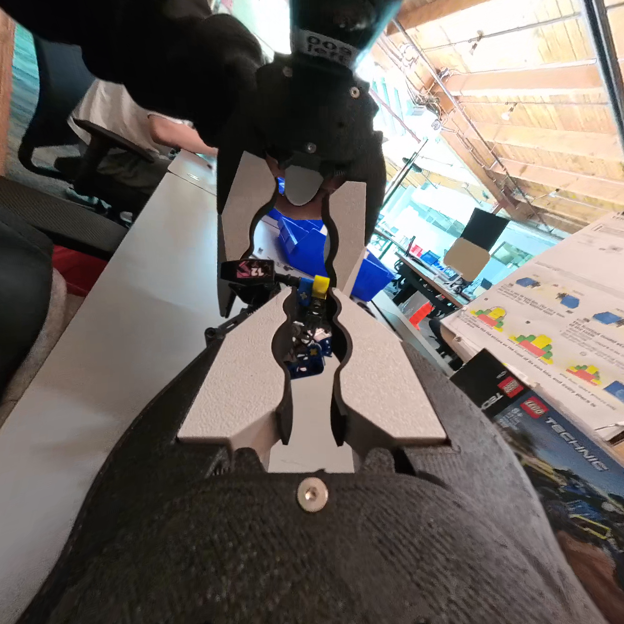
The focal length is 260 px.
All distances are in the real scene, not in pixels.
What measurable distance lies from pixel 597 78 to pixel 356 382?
4.84 meters

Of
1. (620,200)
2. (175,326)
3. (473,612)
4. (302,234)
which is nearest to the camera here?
(473,612)

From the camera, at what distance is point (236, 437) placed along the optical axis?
0.208ft

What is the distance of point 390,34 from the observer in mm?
4113

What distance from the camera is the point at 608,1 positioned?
2.36m

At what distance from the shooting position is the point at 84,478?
144mm

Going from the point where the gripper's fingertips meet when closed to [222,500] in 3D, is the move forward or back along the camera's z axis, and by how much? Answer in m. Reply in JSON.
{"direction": "back", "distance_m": 0.104}

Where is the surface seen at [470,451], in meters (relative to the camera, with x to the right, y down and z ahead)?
(0.037, 0.032, 0.060)

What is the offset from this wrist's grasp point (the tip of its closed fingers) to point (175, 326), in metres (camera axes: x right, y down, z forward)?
(-0.139, 0.029, 0.116)

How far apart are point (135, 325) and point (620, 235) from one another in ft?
2.70

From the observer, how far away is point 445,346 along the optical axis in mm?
2373

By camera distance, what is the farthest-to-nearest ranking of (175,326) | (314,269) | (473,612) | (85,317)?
(314,269) → (175,326) → (85,317) → (473,612)

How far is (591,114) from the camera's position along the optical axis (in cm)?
349.2

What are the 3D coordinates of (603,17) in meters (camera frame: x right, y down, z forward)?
(2.329, -2.352, 2.093)

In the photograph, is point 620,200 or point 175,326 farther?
point 620,200

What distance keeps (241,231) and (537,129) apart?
6387 millimetres

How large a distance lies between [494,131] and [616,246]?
6199 millimetres

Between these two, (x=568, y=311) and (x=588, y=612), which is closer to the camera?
(x=588, y=612)

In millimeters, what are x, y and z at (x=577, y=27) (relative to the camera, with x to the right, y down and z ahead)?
(2718, -2911, 2682)

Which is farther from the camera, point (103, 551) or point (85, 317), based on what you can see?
point (85, 317)

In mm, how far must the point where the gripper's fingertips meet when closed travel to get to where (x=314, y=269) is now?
487

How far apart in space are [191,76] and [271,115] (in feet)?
0.47

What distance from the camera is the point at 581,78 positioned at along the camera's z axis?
115.92 inches

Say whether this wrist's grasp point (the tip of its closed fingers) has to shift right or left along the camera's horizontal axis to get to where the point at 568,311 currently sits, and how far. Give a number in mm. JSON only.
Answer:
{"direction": "right", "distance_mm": 442}

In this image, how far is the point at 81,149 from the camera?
108.3 cm

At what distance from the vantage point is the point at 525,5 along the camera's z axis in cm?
280.7

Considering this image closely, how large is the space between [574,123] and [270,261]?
19.642 ft
